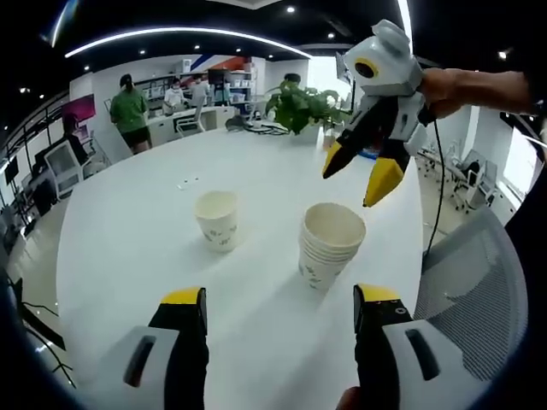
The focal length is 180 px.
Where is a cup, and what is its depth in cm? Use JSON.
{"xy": [215, 211], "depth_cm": 25.0}
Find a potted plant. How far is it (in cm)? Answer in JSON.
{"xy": [302, 110], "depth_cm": 70.0}
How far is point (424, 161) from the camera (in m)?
3.737
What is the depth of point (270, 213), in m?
0.379
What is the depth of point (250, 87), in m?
5.181
